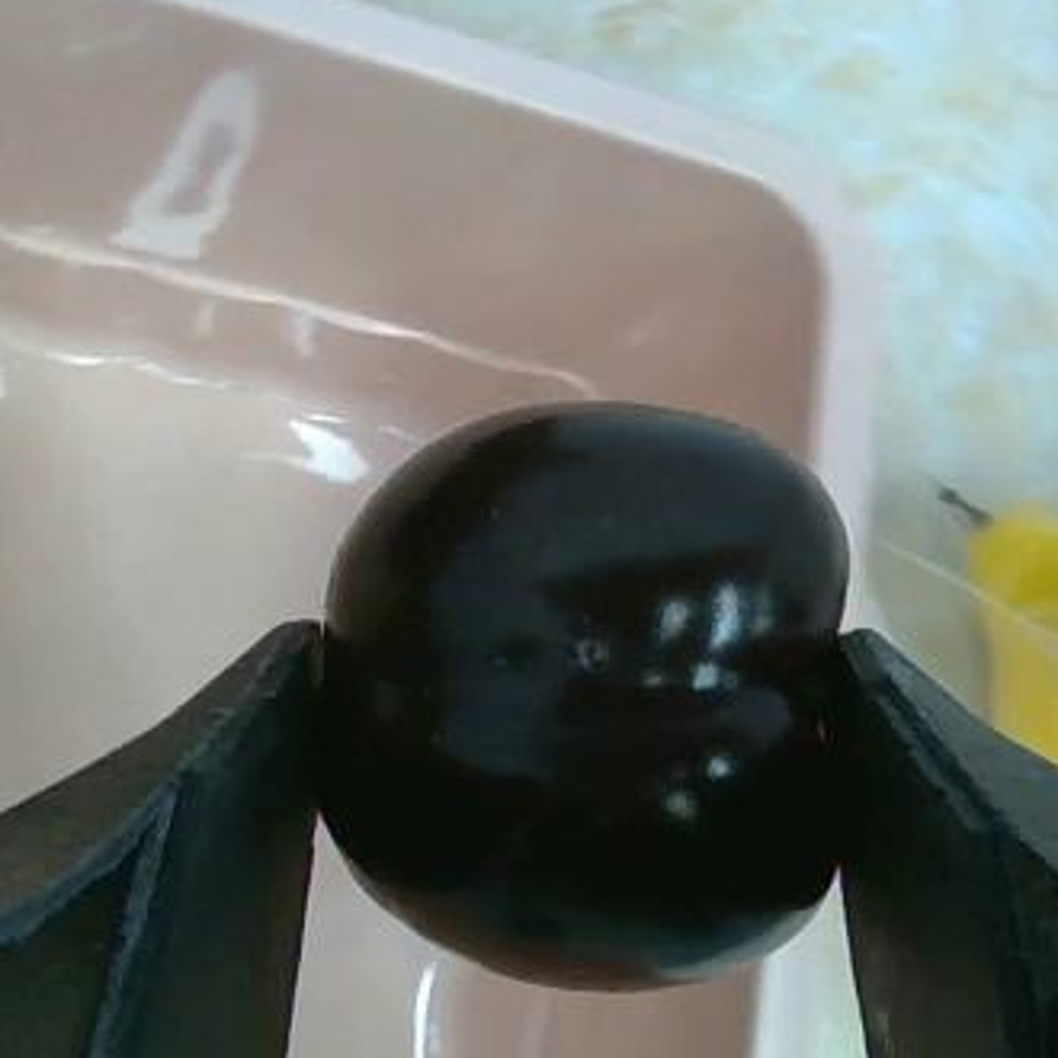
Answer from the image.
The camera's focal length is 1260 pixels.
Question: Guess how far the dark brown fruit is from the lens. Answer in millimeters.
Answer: ~115 millimeters

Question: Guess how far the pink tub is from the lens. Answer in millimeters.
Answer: ~228 millimeters

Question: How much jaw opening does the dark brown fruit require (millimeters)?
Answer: ~51 millimeters

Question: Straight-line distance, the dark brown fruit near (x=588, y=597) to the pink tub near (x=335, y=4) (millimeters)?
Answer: ~158 millimeters

